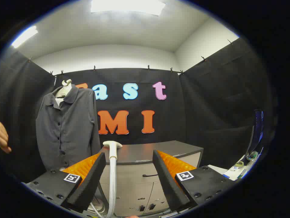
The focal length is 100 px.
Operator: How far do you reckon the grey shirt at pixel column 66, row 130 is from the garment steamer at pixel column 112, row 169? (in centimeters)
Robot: Approx. 37.2cm
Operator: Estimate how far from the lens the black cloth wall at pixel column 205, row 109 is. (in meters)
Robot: Approx. 1.114m
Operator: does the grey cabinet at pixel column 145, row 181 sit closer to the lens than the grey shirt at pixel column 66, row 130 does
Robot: Yes
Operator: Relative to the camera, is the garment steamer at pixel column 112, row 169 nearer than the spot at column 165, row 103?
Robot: Yes
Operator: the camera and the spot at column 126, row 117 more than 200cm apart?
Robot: No
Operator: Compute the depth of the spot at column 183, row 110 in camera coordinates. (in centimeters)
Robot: Approx. 142.9cm
